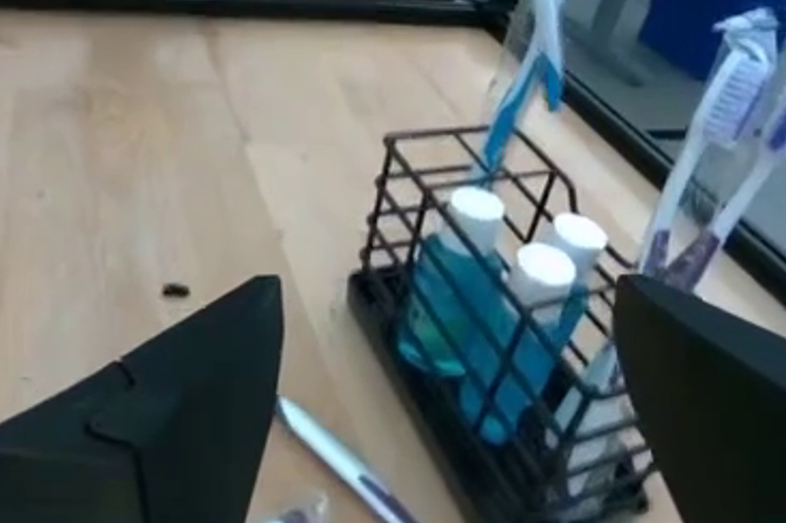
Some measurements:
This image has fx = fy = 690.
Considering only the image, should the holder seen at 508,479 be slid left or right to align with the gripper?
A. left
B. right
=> A. left
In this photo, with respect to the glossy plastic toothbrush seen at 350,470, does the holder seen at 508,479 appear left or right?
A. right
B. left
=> A. right
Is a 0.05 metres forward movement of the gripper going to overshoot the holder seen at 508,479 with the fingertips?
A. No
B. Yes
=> A. No
